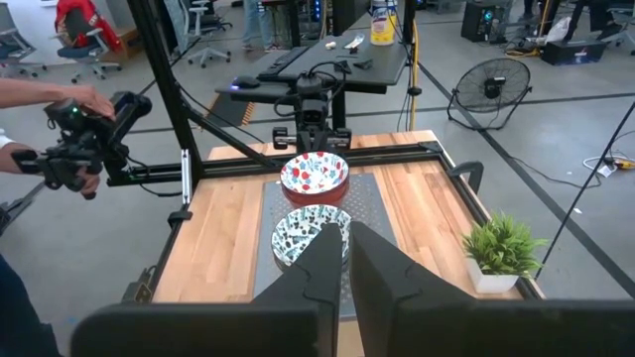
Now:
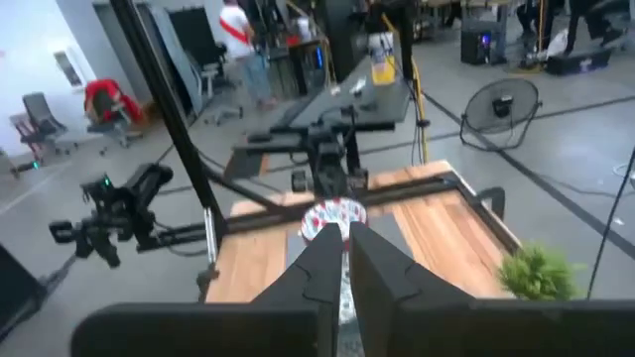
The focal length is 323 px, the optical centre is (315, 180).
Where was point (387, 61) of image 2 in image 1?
[388, 20]
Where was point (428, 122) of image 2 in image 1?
[419, 90]
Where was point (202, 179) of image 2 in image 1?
[183, 120]
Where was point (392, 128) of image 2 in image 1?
[383, 91]
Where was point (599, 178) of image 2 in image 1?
[569, 168]
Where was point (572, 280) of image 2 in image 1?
[533, 253]
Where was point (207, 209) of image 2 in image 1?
[185, 150]
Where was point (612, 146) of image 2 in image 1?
[587, 139]
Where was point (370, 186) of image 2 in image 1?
[353, 146]
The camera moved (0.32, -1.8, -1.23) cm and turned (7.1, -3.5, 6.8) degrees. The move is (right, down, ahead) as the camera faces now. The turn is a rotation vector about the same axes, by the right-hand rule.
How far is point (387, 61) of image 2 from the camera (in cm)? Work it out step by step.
Same point in image 1: (388, 20)
Lens distortion: small
Without the rotation = (388, 20) rotated by (-7.1, 3.5, -6.8) degrees = (388, 57)
Shift in y = 57 − 61 = -4 px, too small to triangulate
Depth by eye ≈ 146.3 cm
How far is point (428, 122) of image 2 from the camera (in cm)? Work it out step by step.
Same point in image 1: (419, 90)
Lens distortion: small
Without the rotation = (419, 90) rotated by (-7.1, 3.5, -6.8) degrees = (429, 118)
Shift in y = 118 − 122 = -4 px, too small to triangulate
Depth by eye ≈ 149.5 cm
